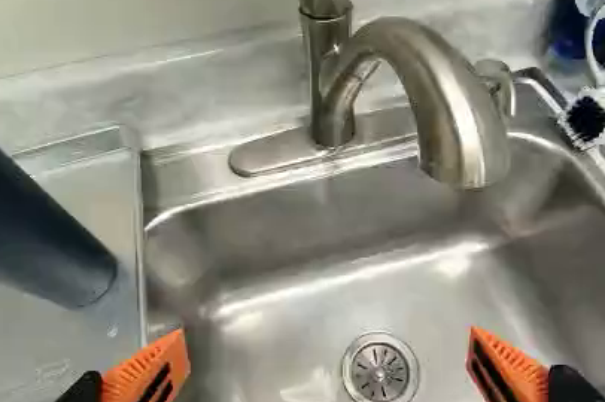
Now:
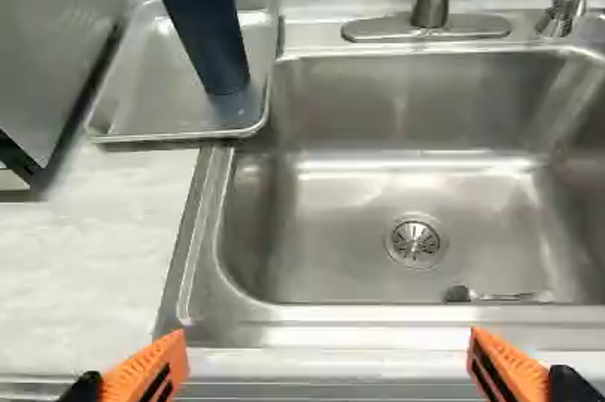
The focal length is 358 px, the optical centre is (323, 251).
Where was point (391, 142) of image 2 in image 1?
[323, 256]
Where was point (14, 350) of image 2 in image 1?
out of view
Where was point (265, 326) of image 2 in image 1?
out of view
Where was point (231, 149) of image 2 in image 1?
hidden
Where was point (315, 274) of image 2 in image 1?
out of view
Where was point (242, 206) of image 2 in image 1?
out of view
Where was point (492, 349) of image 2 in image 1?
on the gripper
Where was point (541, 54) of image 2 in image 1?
hidden
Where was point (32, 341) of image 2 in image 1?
out of view
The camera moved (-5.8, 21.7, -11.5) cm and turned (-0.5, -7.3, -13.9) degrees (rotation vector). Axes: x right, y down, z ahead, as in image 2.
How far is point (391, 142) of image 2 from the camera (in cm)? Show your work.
Match in image 1: (323, 256)
Lens distortion: small
Without the rotation = (323, 256) rotated by (0.5, 7.3, 13.9) degrees = (368, 258)
Shift in y = 258 - 142 = 116 px
Pixels from centre = 258 - 251 = 7 px
Depth = (focal length × move down - pixels from centre × move ahead) / shift = (358 × 21.7 - 7 × (-11.5)) / 116 = (7768.6 - (-80.5)) / 116 = 7849.1 / 116 = 67.7 cm
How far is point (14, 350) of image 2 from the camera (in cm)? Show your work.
Match in image 1: out of view, so can't triangulate
Estimated depth ≈ 34.8 cm
